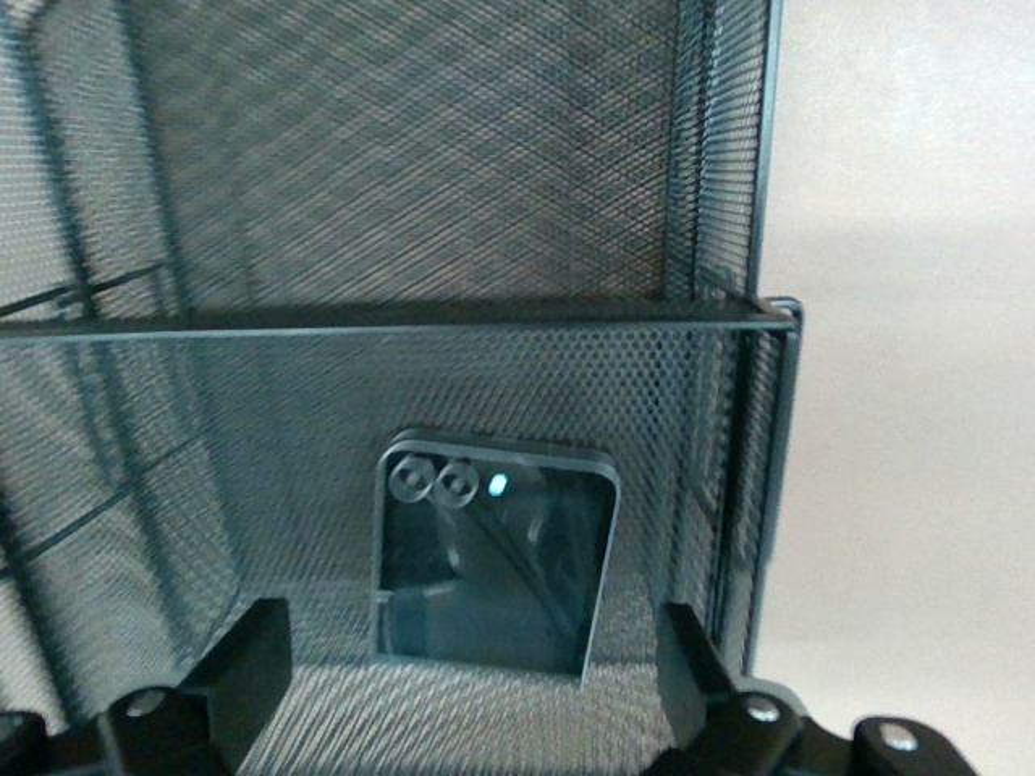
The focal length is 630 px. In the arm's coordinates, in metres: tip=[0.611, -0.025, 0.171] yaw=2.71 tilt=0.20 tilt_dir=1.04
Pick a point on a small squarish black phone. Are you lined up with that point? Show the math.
Small squarish black phone: pixel (494, 558)
Where the gripper would land: (487, 554)
Gap right in the image: about 0.003 m
Gap up in the image: about -0.001 m
Image right, in the arm's axes = (cos(yaw), sin(yaw)) = (cos(2.71), sin(2.71)) = (-0.908, 0.418)
Image up, in the arm's axes = (-sin(yaw), cos(yaw)) = (-0.418, -0.908)
Move = gap right * image right + gap up * image up = 0.003 * (-0.908, 0.418) + (-0.001) * (-0.418, -0.908) = (-0.002, 0.002) m
Target = tip + move = (0.611, -0.025) + (-0.002, 0.002) = (0.609, -0.023) m
Length of the move = sqrt((-0.002)^2 + 0.002^2) = 0.003 m
Lined up (within 0.02 m)? 0.003 < 0.02, so yes
